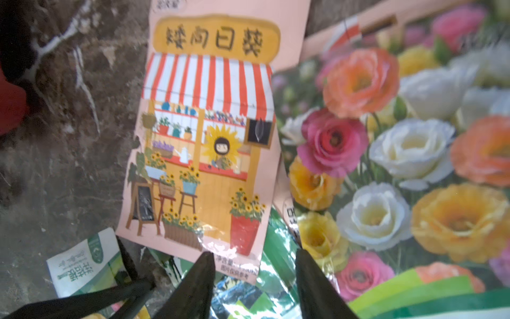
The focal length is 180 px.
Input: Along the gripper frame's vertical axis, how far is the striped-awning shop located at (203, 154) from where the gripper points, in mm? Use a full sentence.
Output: The TCP, moving up or down in the gripper's frame to center on the striped-awning shop located at (203, 154), needs to go 35 mm up.
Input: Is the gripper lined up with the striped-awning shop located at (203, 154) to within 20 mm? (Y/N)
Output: N
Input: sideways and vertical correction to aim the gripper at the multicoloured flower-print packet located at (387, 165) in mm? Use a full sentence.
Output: The alignment correction needed for the multicoloured flower-print packet located at (387, 165) in the gripper's own frame is 68 mm right and 44 mm up.
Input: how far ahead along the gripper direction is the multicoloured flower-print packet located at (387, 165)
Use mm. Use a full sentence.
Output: Moving straight along its axis, the tool tip reaches the level of the multicoloured flower-print packet located at (387, 165) after 18 mm.
